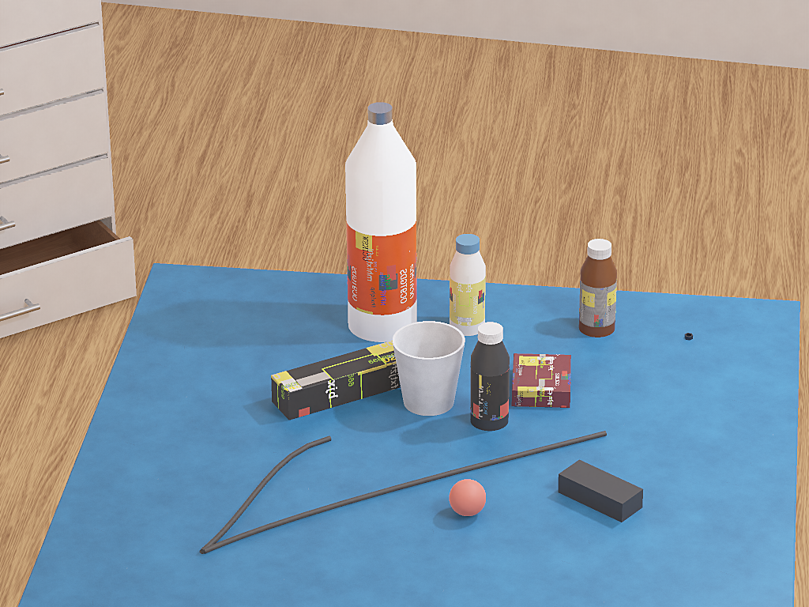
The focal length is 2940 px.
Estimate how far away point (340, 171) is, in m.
5.80
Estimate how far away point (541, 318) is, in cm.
378.0
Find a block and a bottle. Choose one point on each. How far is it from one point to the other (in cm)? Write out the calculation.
Block: pixel (600, 491), depth ≈ 339.9 cm
Bottle: pixel (467, 285), depth ≈ 370.5 cm
Gap across the image ≈ 28.1 cm
Depth gap = 370.5 - 339.9 = 30.6 cm
Distance = sqrt(gap across the image^2 + depth gap^2) = sqrt(28.1^2 + 30.6^2) = 41.5 cm
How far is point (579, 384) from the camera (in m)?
3.64
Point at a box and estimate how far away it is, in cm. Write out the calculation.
Position in the image: (336, 381)
Edge pixels: (272, 399), (396, 364)
Size in the image = sqrt((396 - 272)^2 + (399 - 364)^2) = 129 px
Physical size ≈ 15.9 cm
Distance = focal length * physical size / size in the image = 2940 * 15.9 / 129 = 362.4 cm
